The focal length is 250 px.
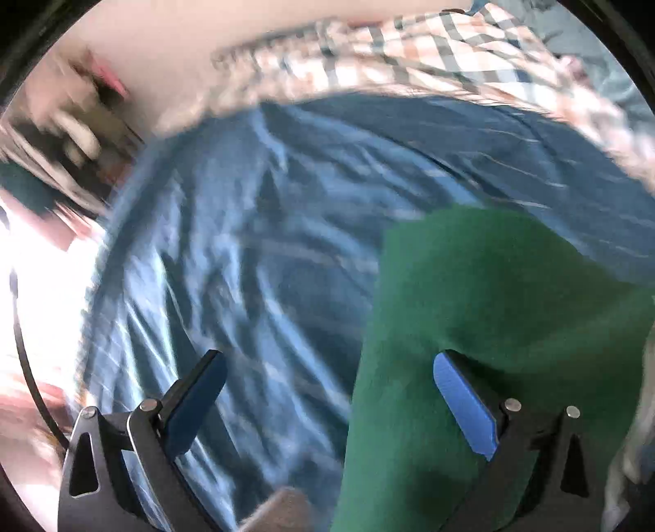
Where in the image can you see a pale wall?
(172, 45)

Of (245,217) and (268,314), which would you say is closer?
(268,314)

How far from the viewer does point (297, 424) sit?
20.5 centimetres

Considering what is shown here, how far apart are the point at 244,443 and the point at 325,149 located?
14.89 inches

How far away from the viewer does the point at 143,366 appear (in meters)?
0.287

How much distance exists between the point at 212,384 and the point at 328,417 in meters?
0.143

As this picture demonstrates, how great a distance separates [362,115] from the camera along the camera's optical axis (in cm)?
32.6

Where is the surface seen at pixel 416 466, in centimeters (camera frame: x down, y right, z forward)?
(9.3, 4.3, 9.2)

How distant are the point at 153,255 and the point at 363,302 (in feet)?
1.196

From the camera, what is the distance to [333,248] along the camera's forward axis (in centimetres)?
26.3

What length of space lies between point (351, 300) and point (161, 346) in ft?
0.880

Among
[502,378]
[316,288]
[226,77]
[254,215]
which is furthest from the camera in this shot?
[226,77]

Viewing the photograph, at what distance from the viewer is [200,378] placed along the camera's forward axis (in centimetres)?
8.3

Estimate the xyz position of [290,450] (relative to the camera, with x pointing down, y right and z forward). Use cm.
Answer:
(16.6, -3.7, 19.6)

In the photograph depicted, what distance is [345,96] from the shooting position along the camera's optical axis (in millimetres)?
357

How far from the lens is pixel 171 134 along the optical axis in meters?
0.515

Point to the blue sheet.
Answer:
[254, 229]

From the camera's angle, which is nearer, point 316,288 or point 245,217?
point 316,288

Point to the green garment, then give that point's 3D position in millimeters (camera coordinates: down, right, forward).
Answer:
[483,295], at (9, 77, 108)

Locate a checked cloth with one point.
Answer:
[430,61]

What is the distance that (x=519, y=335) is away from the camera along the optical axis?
0.307 ft
